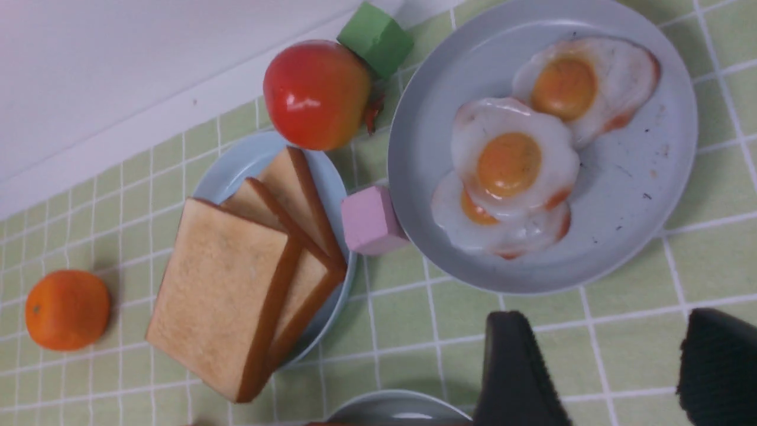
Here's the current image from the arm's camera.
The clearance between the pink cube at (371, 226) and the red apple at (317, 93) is 4.0 centimeters.
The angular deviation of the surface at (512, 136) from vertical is 79°.
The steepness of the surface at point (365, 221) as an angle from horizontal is 1°.
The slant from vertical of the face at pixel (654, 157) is 89°.
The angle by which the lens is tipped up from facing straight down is 35°.
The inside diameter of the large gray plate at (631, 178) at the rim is 17.5 centimeters.
